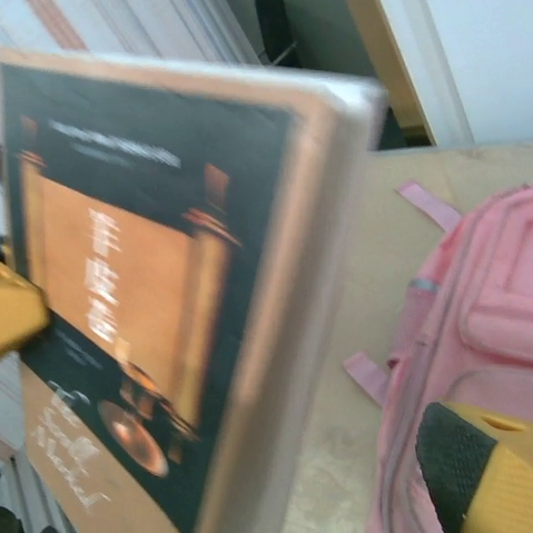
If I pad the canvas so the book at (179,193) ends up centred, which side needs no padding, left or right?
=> Right
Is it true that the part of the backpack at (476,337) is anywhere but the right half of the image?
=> No
